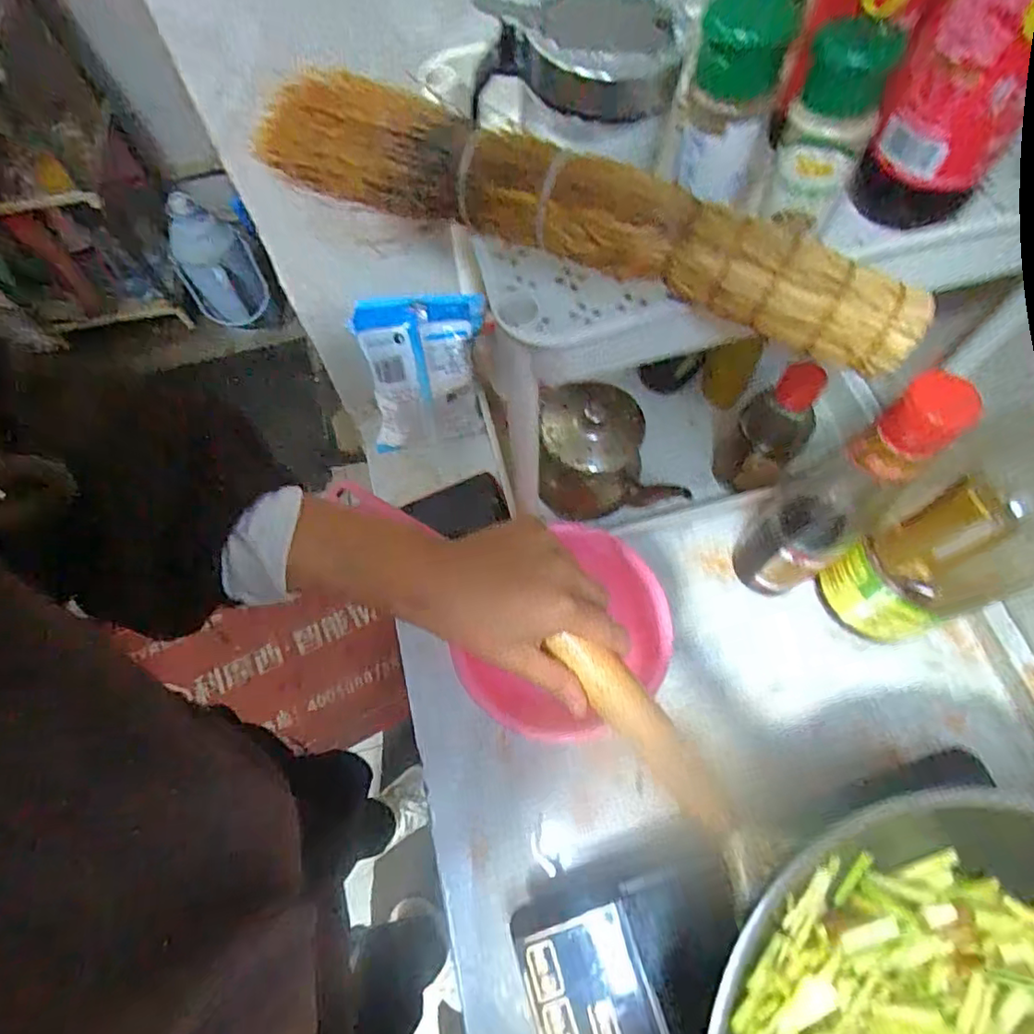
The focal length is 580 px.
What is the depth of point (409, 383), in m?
0.518
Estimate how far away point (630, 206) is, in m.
0.239
